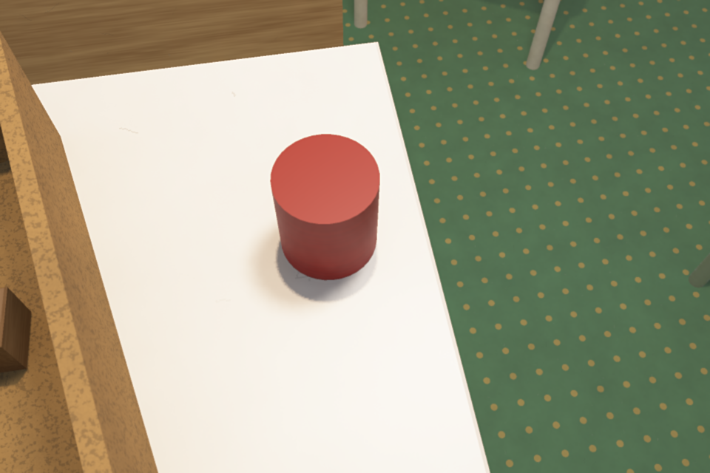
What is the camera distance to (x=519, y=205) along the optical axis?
129.4 cm

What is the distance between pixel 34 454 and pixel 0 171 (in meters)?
0.145

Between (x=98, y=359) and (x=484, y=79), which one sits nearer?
(x=98, y=359)

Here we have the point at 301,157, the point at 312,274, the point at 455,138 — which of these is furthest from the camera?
the point at 455,138

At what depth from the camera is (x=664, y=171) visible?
52.47 inches

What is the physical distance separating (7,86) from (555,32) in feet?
4.659

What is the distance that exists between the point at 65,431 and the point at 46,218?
91 millimetres

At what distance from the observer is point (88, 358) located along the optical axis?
22.9 cm

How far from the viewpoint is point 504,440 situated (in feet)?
3.531

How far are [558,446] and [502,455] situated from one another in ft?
0.286

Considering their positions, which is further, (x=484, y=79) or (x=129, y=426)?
(x=484, y=79)

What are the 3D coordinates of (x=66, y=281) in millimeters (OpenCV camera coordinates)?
(-99, 16, 240)

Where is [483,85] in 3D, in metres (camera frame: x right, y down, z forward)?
(0.264, -0.311, 1.442)

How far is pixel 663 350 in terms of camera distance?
1.150 m

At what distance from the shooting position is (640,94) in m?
1.429

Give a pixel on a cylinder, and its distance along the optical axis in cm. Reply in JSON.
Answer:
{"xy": [326, 205], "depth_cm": 28.1}

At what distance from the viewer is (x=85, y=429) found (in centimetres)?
20.9

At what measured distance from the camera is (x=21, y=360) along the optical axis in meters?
0.288
